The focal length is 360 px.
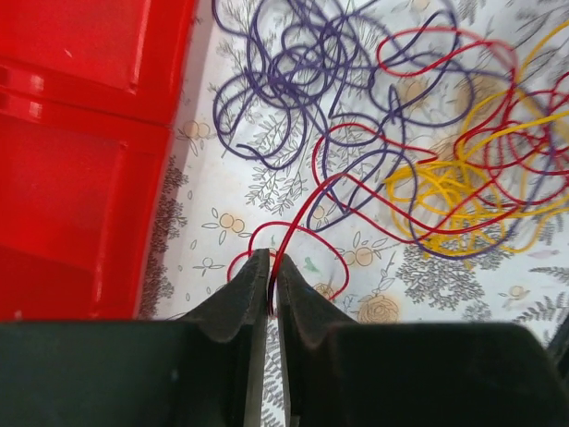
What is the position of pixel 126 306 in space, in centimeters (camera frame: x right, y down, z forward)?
(-9.3, 5.5, 21.0)

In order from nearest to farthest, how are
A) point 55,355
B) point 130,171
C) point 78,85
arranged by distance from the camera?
1. point 55,355
2. point 78,85
3. point 130,171

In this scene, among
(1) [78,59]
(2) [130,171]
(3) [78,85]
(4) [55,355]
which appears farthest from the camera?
(1) [78,59]

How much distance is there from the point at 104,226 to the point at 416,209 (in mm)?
182

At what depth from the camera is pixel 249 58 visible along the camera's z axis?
211 millimetres

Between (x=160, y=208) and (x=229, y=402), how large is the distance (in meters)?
0.187

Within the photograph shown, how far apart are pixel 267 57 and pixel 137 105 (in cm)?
8.2

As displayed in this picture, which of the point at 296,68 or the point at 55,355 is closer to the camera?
the point at 55,355

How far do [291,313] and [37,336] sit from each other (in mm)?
60

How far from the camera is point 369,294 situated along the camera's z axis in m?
0.241

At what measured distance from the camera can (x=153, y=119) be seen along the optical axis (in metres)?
0.182

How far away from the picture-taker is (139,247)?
0.668 feet

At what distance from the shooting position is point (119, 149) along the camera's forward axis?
17.9 cm

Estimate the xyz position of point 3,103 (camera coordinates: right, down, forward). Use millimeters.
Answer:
(-115, -45, 144)

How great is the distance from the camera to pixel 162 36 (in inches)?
6.81

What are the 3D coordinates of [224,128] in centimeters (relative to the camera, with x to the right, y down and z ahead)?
(-3.6, -5.2, 22.0)

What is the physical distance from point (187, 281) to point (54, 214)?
9.7 cm

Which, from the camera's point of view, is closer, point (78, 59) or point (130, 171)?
point (130, 171)

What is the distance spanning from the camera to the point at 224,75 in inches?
8.41

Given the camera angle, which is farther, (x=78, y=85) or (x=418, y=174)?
(x=418, y=174)

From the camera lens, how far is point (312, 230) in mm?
232

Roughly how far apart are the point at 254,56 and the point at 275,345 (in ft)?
0.615

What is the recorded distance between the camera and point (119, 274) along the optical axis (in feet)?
0.661
